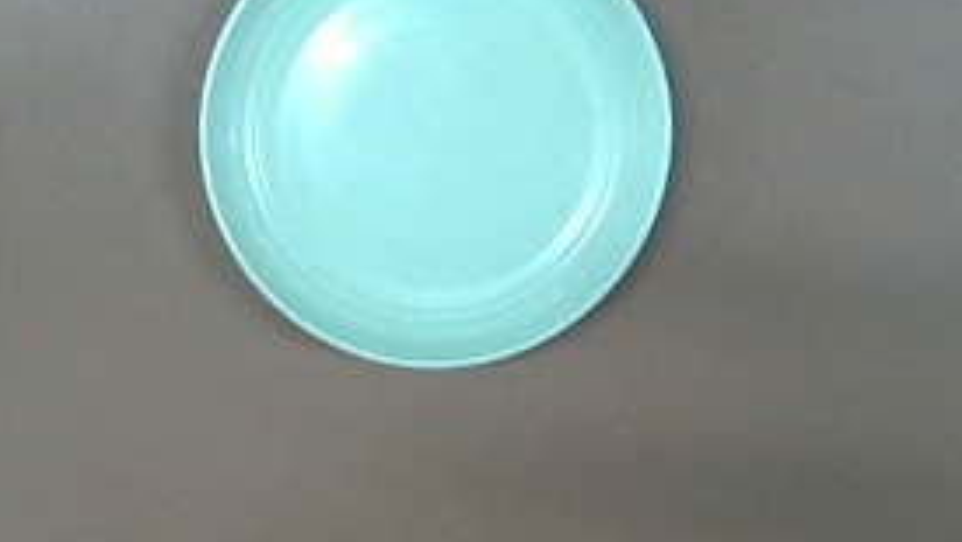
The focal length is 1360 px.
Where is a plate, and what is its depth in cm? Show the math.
Position in the image: (439, 127)
Edges: (201, 132), (673, 132)
Size in the image = 673 - 201 = 472 px
Real size ≈ 19.9 cm
Distance = focal length * real size / size in the image = 1360 * 19.9 / 472 = 57.3 cm
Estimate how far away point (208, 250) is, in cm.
60.8
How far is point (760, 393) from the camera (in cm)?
61.0
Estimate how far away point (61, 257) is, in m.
0.610
